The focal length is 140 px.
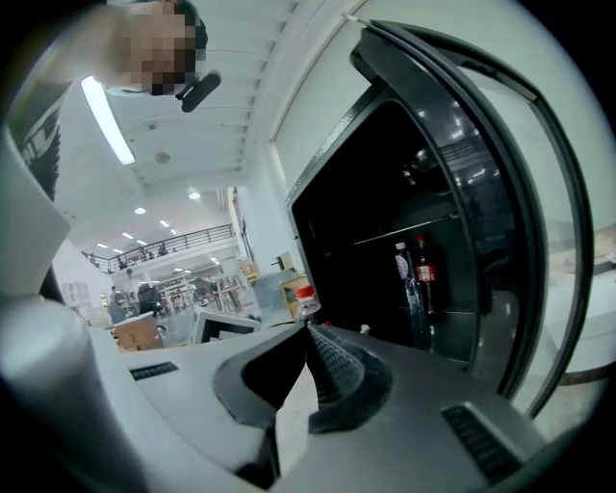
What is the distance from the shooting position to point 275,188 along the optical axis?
1717mm

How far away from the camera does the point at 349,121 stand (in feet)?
0.493

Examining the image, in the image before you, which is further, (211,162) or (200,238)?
(200,238)

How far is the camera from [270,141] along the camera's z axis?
5.854ft

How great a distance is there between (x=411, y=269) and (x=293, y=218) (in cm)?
37.2

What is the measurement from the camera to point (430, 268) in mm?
317

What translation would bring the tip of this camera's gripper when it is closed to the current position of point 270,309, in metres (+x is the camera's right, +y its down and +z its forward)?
(-0.385, 0.567, 1.318)

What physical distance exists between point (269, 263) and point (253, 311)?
2.921ft

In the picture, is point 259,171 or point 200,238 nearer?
point 259,171

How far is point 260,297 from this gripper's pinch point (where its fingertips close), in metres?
1.444

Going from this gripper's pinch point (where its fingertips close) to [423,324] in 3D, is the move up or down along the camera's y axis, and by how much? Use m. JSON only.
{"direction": "down", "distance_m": 0.190}

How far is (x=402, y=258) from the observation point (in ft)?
1.271

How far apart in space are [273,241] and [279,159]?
1165 mm

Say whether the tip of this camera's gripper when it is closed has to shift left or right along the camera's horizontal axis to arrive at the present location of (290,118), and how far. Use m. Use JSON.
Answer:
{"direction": "left", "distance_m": 0.205}

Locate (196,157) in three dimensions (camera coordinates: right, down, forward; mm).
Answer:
(-1819, -1510, 1777)

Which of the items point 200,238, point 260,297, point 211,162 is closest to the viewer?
point 260,297

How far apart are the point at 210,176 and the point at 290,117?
195.2cm

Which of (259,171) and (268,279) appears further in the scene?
(259,171)

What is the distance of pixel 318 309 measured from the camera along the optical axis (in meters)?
0.216

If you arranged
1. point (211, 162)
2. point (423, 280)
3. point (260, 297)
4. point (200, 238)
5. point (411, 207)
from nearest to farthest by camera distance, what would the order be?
point (423, 280) < point (411, 207) < point (260, 297) < point (211, 162) < point (200, 238)

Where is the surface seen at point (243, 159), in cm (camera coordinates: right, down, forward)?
(-116.4, -161.3, 220.6)

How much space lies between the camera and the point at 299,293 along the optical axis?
0.228 meters

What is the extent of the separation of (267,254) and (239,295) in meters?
0.865

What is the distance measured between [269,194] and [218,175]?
153.6 centimetres

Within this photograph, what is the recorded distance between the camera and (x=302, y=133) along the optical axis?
124.4 cm

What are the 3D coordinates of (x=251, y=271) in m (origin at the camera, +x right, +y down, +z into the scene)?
(-1.625, 0.600, 3.968)

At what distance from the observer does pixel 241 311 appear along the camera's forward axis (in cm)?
244.1
